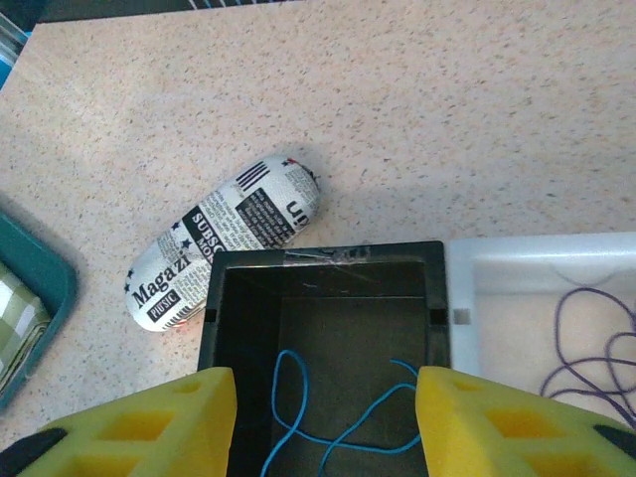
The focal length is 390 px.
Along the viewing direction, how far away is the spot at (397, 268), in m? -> 0.189 m
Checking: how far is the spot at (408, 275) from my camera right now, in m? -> 0.200 m
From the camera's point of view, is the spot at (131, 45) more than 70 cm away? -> nope
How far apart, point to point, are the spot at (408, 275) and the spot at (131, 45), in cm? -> 41.5 cm
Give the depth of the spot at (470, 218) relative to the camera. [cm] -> 25.5 cm
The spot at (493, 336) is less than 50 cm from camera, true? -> yep
